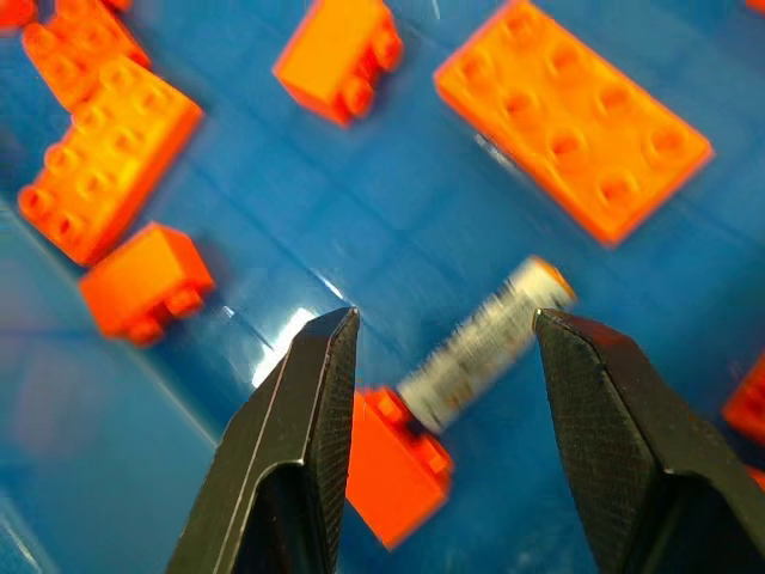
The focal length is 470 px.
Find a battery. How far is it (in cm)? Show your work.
Location: (487, 343)
Edges: (413, 415), (560, 272)
Size in the image = √((560 − 413)² + (415 − 272)²) = 205 px
Physical size ≈ 5.3 cm
Distance from the camera = focal length × physical size ÷ size in the image = 470 × 5.3 ÷ 205 = 12.2 cm
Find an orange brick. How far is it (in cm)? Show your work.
Location: (604, 148)
Edges: (478, 32), (664, 200)
Size in the image = √((664 − 478)² + (200 − 32)²) = 251 px
Physical size ≈ 6.7 cm
Distance from the camera = focal length × physical size ÷ size in the image = 470 × 6.7 ÷ 251 = 12.5 cm
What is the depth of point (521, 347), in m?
0.122
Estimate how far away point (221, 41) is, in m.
0.167
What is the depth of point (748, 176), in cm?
11.9
